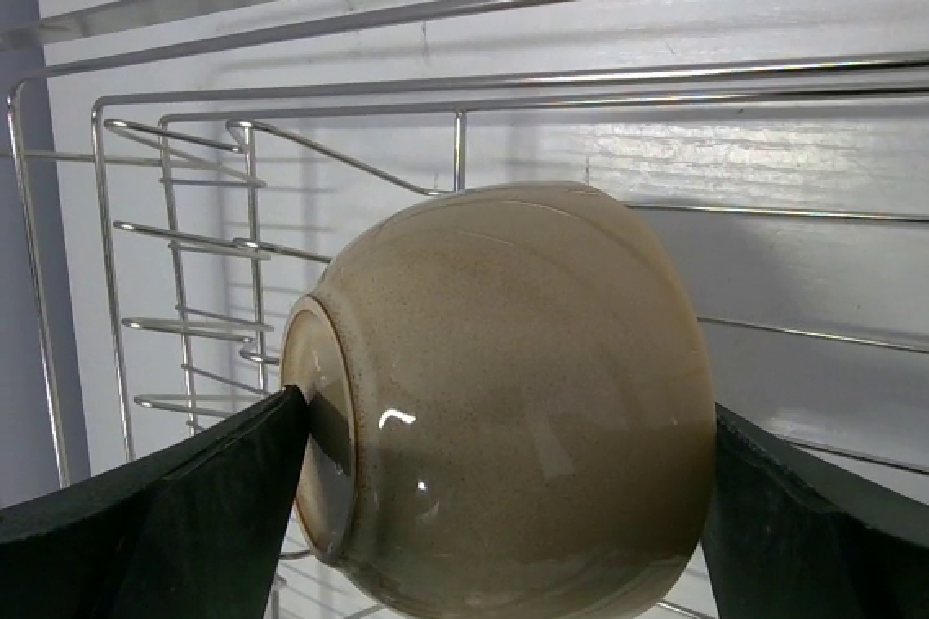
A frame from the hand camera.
Operator: Using clock directions with 12 straight ahead, is the dish rack at column 213, row 142 nearer 3 o'clock or 9 o'clock for someone in front of the camera facing it?
Robot: 3 o'clock
Operator: Suppose someone pokes the dish rack at column 213, row 142 so it slides right in the picture; does it go toward the centre or away from the centre of the frame?
Robot: toward the centre
